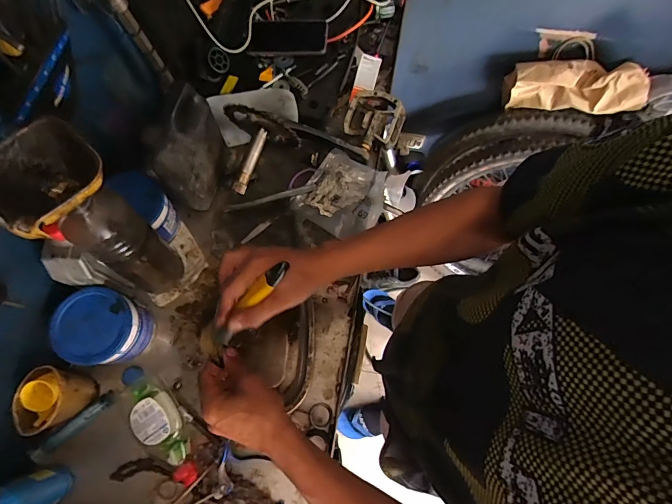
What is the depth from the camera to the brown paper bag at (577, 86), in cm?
91.7
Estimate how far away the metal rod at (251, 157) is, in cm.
64.1
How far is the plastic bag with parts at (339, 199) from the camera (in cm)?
66.8
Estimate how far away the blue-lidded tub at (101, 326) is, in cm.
56.1
